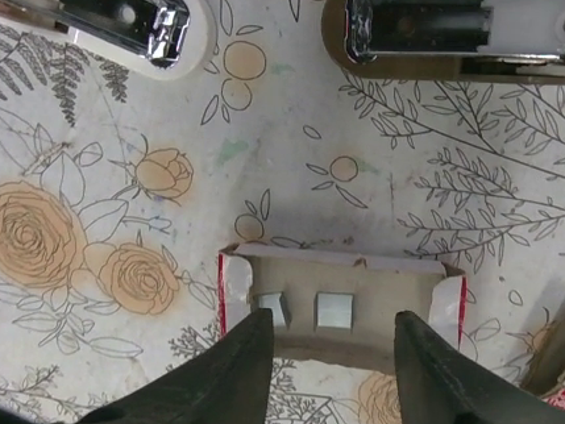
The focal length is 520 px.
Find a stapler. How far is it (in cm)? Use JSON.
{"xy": [462, 20], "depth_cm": 12.5}
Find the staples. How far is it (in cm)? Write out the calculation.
Pixel: (333, 311)
Edges: (315, 310), (352, 310)
Span in the image = 352 − 315 = 37 px
True span ≈ 1.2 cm
Depth = focal length × true span / span in the image = 520 × 1.2 / 37 = 16.9 cm
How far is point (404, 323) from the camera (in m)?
0.131
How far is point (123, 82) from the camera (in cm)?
15.6
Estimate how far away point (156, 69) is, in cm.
14.5
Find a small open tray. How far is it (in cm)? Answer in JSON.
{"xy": [344, 258], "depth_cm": 16.2}
